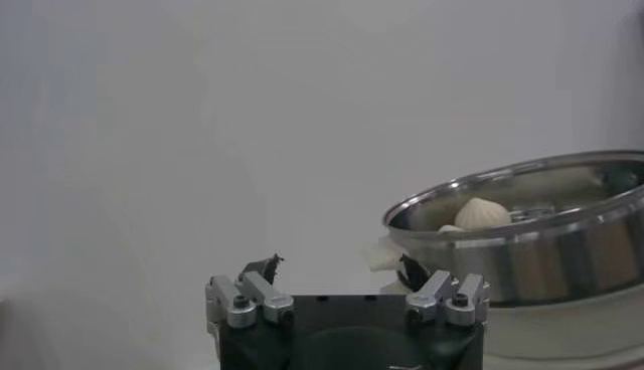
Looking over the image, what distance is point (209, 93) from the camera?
63.3 centimetres

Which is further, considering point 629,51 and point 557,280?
point 629,51

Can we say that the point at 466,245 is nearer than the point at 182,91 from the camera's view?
Yes

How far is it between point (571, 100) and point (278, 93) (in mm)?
654

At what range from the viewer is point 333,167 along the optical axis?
685mm

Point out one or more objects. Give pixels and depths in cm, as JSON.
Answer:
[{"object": "steamer", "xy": [533, 261], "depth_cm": 27.9}]

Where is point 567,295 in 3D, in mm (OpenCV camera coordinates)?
(205, 92, 276)

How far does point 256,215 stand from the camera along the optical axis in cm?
66.6

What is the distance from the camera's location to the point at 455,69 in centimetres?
70.3

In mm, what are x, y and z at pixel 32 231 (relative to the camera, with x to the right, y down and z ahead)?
(-526, 82, 592)

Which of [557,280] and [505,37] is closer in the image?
[557,280]

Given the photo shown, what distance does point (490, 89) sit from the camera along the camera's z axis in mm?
715

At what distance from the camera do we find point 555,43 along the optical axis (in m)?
0.726

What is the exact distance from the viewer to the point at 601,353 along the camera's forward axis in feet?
0.938

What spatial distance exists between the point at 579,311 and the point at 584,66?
69.9cm

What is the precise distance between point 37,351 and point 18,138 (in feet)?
1.284

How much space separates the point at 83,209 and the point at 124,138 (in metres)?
0.152

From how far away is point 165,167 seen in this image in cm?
62.8
